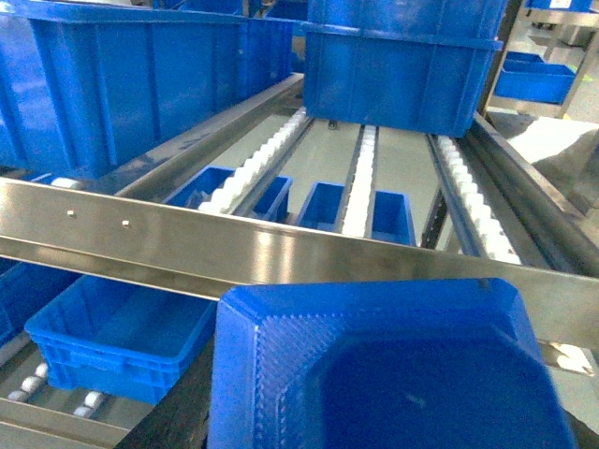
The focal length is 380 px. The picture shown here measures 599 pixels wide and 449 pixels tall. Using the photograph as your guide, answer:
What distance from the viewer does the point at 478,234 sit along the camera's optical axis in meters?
0.420

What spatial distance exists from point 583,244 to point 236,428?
0.401m

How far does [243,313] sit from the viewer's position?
7.3 cm

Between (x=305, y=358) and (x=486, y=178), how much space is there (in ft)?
2.006

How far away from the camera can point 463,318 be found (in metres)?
0.068

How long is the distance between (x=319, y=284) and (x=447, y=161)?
0.606 meters

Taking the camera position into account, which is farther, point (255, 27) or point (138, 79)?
point (255, 27)

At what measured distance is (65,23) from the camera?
13.27 inches

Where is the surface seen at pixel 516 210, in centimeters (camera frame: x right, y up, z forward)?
(27.9, 3.1, 50.3)

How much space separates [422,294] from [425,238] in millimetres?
1219

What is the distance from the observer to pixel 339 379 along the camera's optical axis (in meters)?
0.061

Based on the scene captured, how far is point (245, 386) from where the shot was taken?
6.5cm

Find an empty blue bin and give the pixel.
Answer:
(122, 332)

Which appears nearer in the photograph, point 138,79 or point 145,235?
point 145,235

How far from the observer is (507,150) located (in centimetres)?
60.2

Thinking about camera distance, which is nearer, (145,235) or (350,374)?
(350,374)

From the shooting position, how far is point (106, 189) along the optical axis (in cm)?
37.8

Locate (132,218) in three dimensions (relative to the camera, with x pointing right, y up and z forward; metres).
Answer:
(-0.160, 0.014, 0.344)
